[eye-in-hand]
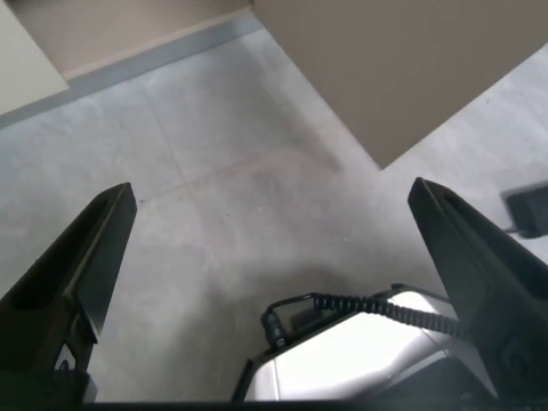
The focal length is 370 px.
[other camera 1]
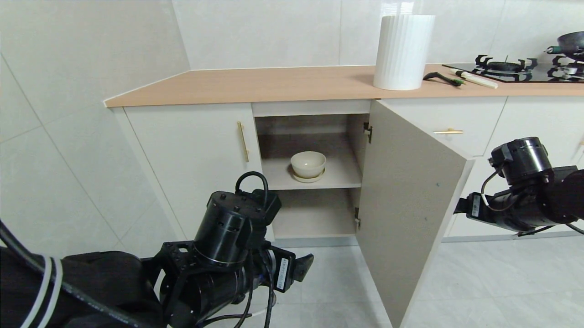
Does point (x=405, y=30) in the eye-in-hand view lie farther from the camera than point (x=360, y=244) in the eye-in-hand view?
No.
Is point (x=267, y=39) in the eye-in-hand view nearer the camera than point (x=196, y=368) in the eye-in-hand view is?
No.
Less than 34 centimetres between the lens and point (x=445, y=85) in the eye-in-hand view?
No.
